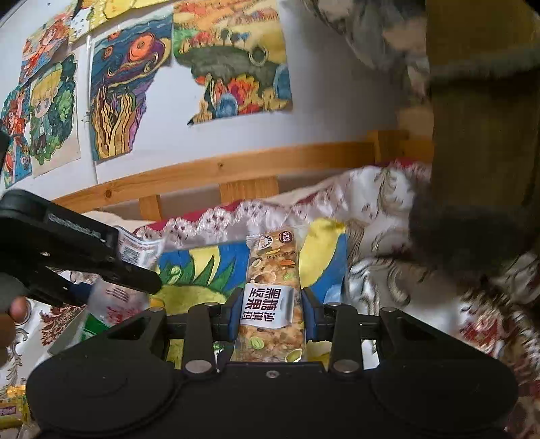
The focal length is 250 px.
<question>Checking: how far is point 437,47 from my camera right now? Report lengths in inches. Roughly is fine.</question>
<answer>About 4 in.</answer>
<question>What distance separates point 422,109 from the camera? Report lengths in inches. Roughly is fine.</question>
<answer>About 14 in.</answer>
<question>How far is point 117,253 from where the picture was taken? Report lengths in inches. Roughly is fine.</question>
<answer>About 5 in.</answer>
